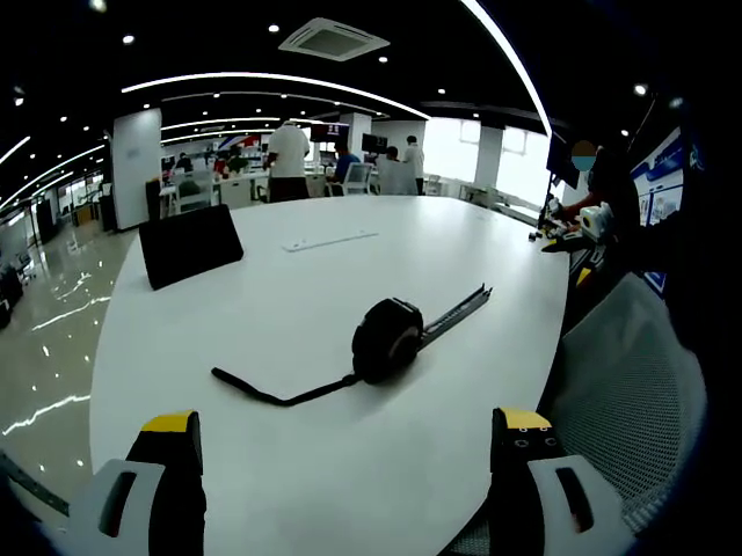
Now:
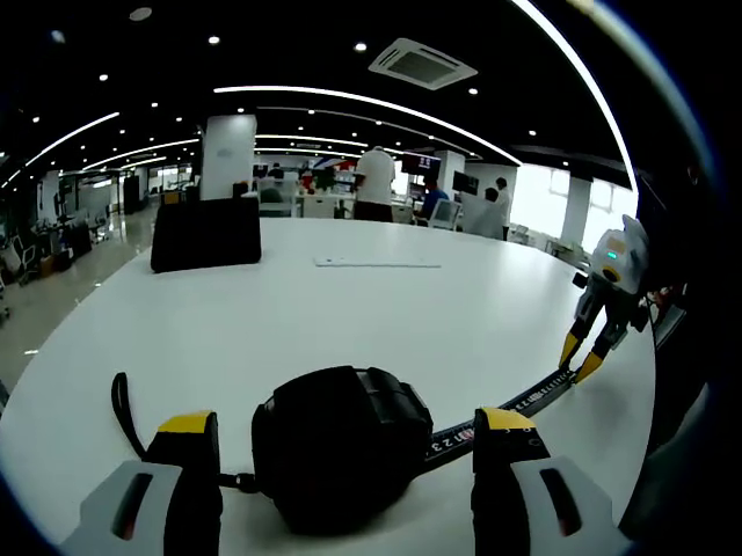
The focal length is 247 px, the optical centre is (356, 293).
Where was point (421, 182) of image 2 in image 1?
[332, 149]
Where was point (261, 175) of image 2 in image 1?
[169, 168]
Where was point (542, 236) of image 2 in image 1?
[455, 182]
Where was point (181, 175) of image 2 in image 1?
[89, 186]
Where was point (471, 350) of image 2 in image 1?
[418, 288]
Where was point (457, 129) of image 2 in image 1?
[365, 93]
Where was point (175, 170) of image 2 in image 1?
[82, 183]
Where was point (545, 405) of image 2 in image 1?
[470, 312]
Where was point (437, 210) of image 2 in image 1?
[350, 173]
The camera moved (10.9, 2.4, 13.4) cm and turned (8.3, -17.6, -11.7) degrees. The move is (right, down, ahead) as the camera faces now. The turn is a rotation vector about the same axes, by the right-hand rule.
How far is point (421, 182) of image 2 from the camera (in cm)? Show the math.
Same point in image 1: (332, 149)
Lens distortion: too large to triangulate
Estimated depth ≈ 377.6 cm
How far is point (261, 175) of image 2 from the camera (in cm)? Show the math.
Same point in image 1: (169, 168)
Lens distortion: too large to triangulate
Estimated depth ≈ 517.3 cm
